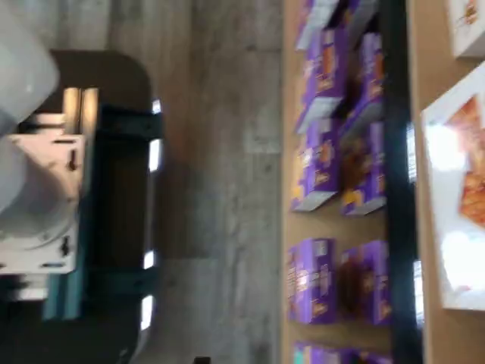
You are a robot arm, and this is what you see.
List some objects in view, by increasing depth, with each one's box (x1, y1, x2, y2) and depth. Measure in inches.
1. white box: [421, 63, 485, 310]; 11.7 in
2. purple box: [296, 238, 336, 324]; 29.7 in
3. purple box: [291, 119, 340, 211]; 31.7 in
4. purple box: [339, 240, 391, 325]; 32.5 in
5. purple box: [296, 28, 347, 133]; 33.1 in
6. purple box: [343, 122, 386, 215]; 34.1 in
7. purple box: [340, 33, 383, 147]; 34.7 in
8. purple box: [286, 246, 297, 321]; 35.8 in

